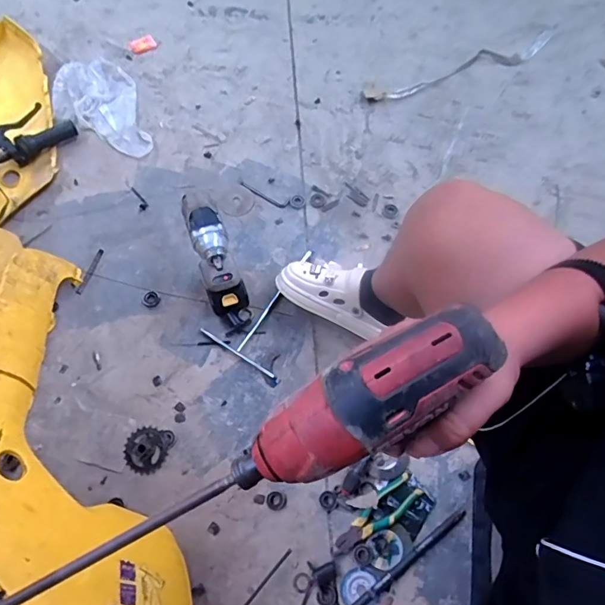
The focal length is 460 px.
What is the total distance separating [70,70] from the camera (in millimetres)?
1294

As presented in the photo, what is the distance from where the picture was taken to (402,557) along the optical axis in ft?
2.701

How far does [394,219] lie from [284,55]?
68.4cm

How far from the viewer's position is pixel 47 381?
3.200 ft

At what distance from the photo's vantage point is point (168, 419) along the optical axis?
0.940 meters

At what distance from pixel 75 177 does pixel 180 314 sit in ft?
1.583

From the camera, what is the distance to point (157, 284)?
107.1cm

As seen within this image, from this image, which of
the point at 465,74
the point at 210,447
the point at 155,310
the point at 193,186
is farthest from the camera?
the point at 465,74

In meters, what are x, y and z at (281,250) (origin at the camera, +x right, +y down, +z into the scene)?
(-0.049, -0.124, 1.128)

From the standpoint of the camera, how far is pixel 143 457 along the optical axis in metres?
0.890

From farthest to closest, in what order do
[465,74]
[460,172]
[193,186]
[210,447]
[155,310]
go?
[465,74], [460,172], [193,186], [155,310], [210,447]

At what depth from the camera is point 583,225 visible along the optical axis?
1.291 metres

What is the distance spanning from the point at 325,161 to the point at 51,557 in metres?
1.058

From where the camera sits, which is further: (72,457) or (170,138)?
(170,138)

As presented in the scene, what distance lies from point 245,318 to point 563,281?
752mm

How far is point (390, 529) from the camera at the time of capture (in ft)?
2.766

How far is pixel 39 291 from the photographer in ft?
2.851

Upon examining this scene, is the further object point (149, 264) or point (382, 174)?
point (382, 174)

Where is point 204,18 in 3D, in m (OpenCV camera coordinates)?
(-0.300, -0.871, 1.492)

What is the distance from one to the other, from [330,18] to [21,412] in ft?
5.081

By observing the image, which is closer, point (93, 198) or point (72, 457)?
point (72, 457)

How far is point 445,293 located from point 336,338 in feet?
1.878

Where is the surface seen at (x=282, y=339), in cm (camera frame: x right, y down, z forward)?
(-4.4, 8.3, 102.3)
